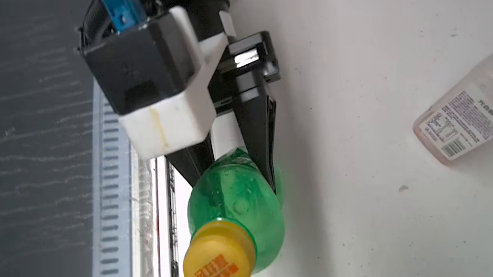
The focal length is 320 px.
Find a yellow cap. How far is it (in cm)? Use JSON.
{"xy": [218, 265], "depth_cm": 13.1}
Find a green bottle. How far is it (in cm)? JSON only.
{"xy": [237, 224], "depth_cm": 14.5}
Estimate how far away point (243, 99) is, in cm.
18.7
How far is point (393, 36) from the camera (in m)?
0.432
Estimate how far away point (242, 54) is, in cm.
18.7
